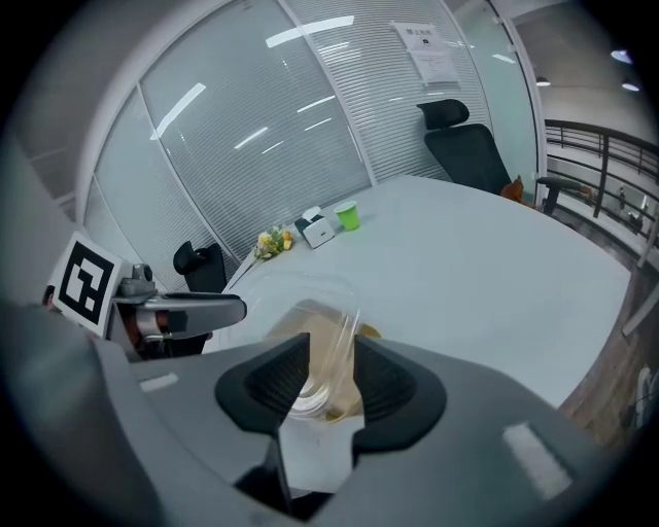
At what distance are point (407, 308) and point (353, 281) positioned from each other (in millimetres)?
119

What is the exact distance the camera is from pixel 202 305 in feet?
0.358

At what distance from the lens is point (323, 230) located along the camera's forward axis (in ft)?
1.575

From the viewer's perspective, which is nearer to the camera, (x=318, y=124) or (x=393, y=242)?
(x=393, y=242)

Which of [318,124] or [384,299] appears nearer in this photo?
[384,299]

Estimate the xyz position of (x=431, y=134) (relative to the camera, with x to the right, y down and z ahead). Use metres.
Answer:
(0.491, -0.619, 0.559)

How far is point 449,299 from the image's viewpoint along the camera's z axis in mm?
186

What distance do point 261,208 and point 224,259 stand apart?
1.669 feet

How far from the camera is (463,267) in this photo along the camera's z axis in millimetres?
210

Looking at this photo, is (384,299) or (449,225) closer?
(384,299)

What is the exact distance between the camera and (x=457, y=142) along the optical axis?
0.544 meters

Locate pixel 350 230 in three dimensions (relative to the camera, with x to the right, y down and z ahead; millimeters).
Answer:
(59, -95, 488)

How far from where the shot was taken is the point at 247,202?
0.851 metres

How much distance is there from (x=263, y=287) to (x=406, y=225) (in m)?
0.440

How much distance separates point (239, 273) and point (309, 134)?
0.787m

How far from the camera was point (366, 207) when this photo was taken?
0.601 m

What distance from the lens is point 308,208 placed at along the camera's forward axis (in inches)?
35.64

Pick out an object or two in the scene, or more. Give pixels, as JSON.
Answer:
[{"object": "container", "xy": [310, 344]}]
